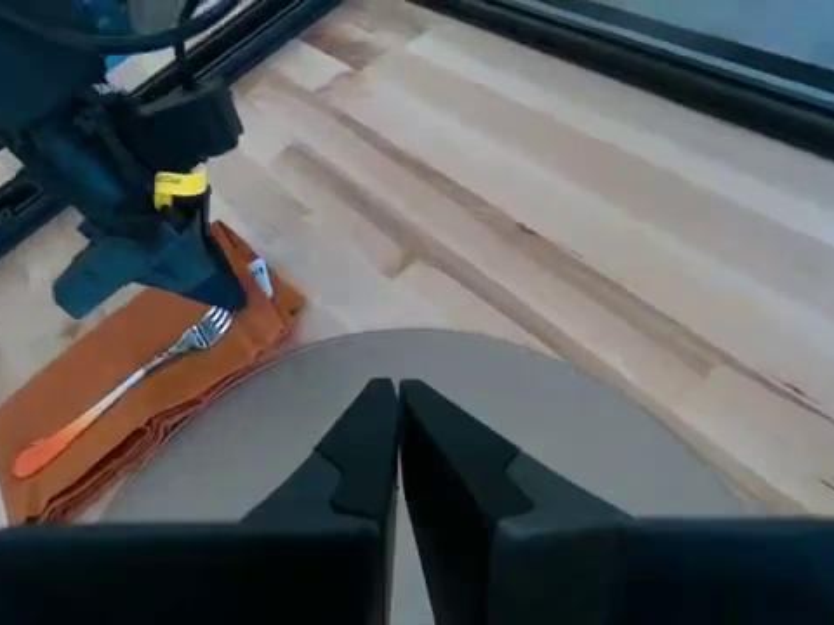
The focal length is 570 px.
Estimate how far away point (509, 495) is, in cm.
6.3
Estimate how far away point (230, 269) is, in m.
0.374
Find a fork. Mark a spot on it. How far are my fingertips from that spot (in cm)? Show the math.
Where the fingertips would meet: pixel (404, 407), depth ≈ 10.9 cm
Fork: pixel (207, 330), depth ≈ 39.3 cm
Forward = object depth - fingertip depth = 39.3 - 10.9 = 28.4 cm
Right of the fingertips ≈ -10.8 cm
Down from the fingertips ≈ -0.5 cm
Distance = √(forward² + right² + down²) = √(28.4² + (-10.8)² + (-0.5)²) = 30.4 cm
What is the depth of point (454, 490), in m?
0.072
